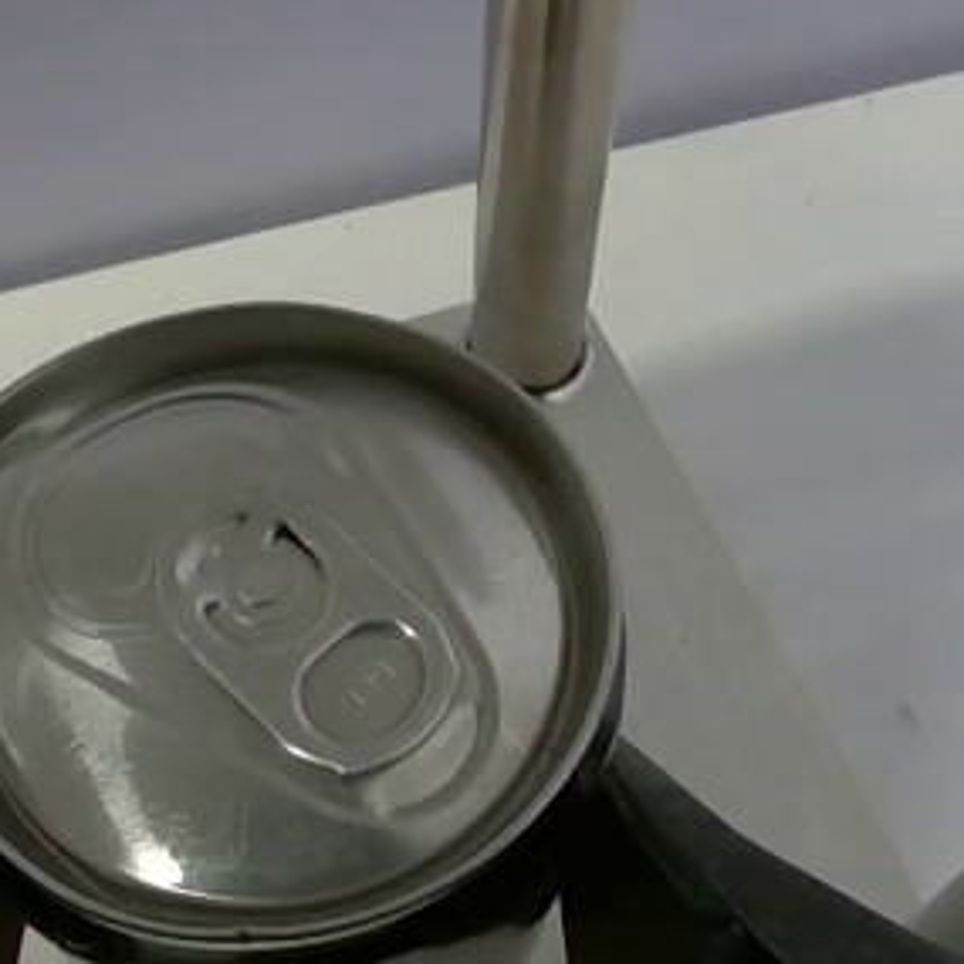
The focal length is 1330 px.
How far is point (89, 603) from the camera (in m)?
0.105
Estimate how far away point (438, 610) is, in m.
0.107
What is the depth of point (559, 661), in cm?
10.8
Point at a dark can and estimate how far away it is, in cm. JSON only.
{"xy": [265, 617], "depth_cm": 10.5}
